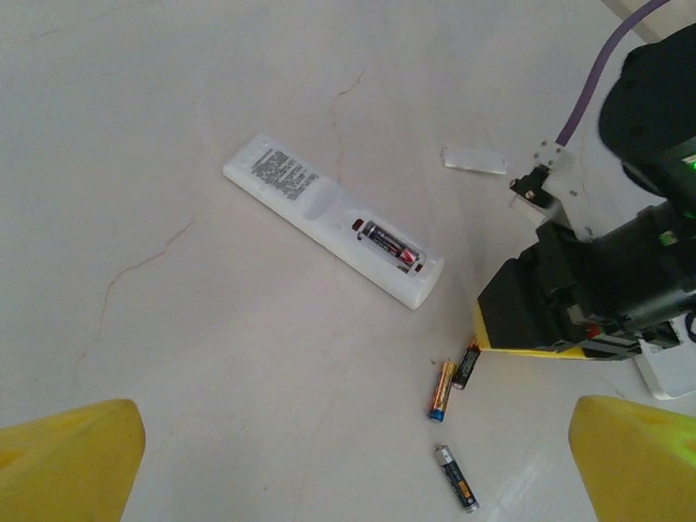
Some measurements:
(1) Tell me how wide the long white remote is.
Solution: 4.6 cm.
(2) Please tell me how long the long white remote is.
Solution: 17.8 cm.
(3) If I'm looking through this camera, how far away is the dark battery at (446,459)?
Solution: 28.0 cm.
